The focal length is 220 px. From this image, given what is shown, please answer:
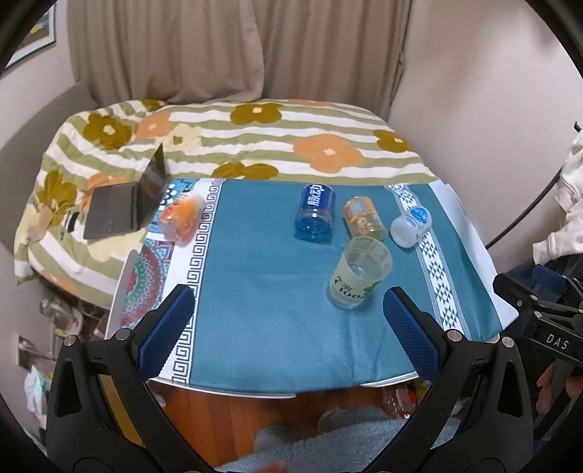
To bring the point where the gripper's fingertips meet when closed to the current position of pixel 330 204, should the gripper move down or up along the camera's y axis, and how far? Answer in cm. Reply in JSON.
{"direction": "up", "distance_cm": 6.6}

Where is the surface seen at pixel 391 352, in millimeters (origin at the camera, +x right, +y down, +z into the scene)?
(150, 192, 268)

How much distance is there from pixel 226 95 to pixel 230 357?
1396 mm

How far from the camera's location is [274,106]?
1.07 meters

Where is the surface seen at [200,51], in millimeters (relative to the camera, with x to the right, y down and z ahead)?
(-517, -993, 940)

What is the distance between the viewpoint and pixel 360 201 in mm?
379

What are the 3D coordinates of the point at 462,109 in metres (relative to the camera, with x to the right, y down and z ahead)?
(0.800, -0.525, 0.709)

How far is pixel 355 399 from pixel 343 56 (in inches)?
74.17

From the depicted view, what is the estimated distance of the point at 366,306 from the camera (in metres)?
0.32

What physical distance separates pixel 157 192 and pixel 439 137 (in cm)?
130.7

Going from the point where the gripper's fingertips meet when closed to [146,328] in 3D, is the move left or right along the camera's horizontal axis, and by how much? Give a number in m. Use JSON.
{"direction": "left", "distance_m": 0.056}

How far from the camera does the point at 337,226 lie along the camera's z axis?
0.41m

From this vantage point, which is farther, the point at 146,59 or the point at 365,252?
the point at 146,59

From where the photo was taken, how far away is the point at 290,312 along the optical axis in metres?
0.31

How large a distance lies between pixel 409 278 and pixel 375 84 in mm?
1438

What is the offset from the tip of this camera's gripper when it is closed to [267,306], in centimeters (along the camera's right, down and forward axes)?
(-3.2, 8.6, 17.9)

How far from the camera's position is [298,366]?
254 mm

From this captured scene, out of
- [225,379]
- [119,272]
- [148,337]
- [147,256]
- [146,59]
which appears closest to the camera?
[148,337]

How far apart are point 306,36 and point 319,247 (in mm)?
1321

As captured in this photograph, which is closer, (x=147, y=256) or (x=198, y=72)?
(x=147, y=256)

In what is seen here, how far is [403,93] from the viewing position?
1121mm

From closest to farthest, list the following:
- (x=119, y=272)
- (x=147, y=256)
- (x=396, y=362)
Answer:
(x=396, y=362), (x=147, y=256), (x=119, y=272)

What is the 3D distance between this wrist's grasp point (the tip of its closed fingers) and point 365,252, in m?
0.19

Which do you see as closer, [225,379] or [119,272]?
[225,379]

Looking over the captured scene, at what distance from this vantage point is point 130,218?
0.61 metres

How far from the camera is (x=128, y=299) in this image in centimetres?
27.0

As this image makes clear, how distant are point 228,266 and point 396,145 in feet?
3.23
